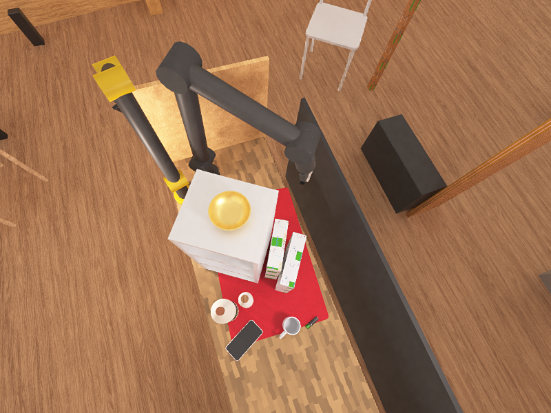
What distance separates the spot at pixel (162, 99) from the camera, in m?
It's 1.10 m away.
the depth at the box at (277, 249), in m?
That's 1.05 m.
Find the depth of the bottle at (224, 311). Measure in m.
About 0.96 m.
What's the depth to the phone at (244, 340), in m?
Its depth is about 1.21 m.
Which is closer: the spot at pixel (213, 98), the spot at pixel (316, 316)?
The spot at pixel (213, 98) is closer to the camera.
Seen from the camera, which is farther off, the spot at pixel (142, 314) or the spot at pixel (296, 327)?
The spot at pixel (142, 314), by depth.
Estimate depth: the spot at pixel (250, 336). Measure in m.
It's about 1.21 m away.
